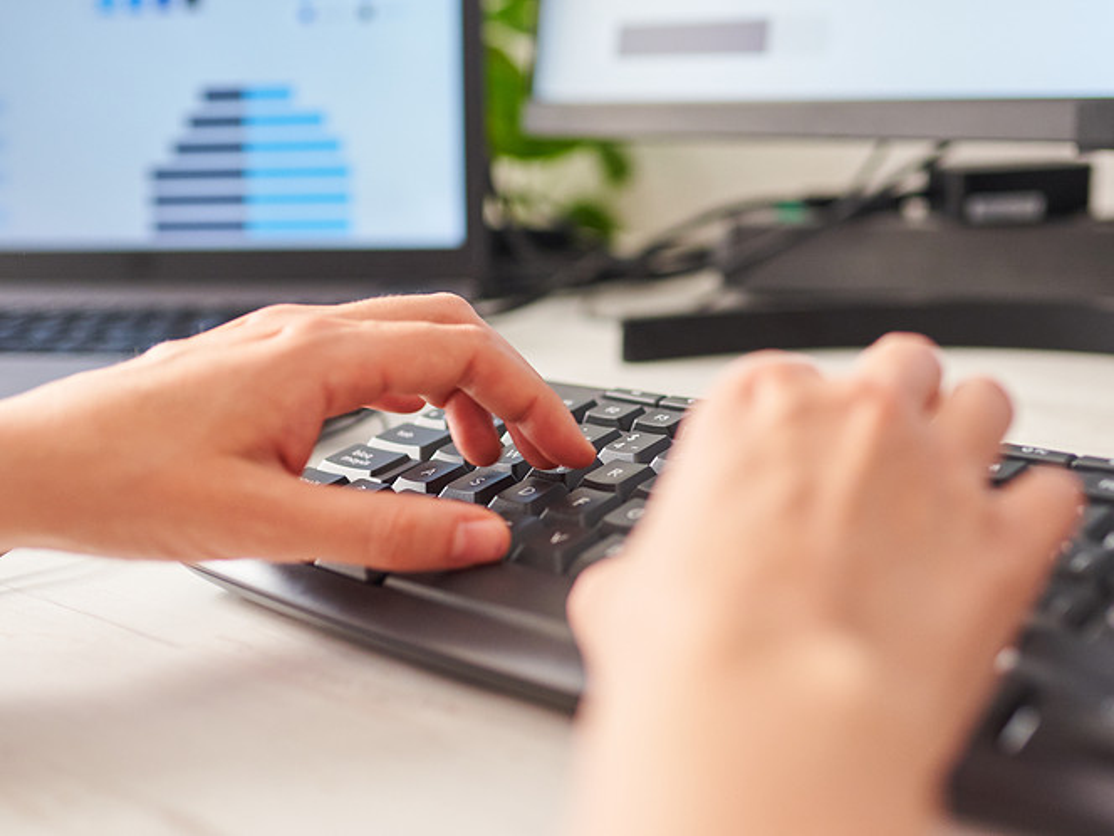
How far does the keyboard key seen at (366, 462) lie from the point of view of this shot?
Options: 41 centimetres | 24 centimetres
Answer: 41 centimetres
